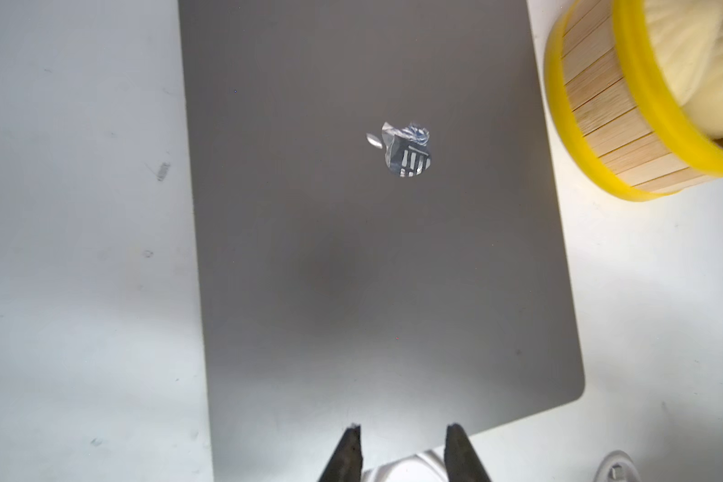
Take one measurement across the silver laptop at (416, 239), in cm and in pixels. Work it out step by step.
True size ≈ 20.8 cm
Opposite edges: (198, 256), (560, 229)
Size in the image = sqrt((560 - 198)^2 + (256 - 229)^2) = 363 px
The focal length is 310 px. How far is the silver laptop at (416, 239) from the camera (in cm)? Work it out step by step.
Depth = focal length * true size / size in the image = 310 * 20.8 / 363 = 17.8 cm
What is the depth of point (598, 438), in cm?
21.2
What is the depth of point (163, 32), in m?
0.151
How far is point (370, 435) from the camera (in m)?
0.153
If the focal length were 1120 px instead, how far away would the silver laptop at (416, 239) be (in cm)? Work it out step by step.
Depth = focal length * true size / size in the image = 1120 * 20.8 / 363 = 64.2 cm
